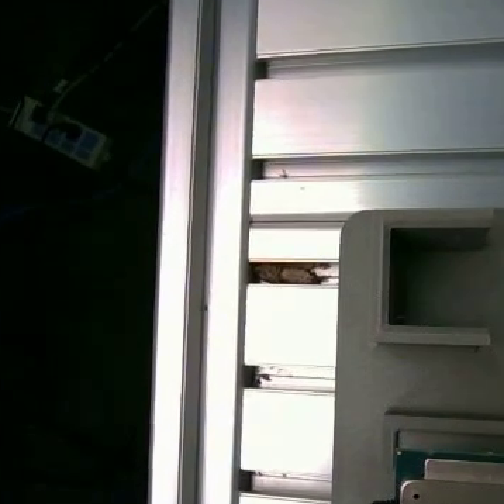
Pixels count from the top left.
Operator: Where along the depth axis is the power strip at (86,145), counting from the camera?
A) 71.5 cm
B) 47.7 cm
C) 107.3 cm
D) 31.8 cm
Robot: C
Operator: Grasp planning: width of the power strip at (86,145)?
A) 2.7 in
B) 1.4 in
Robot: A
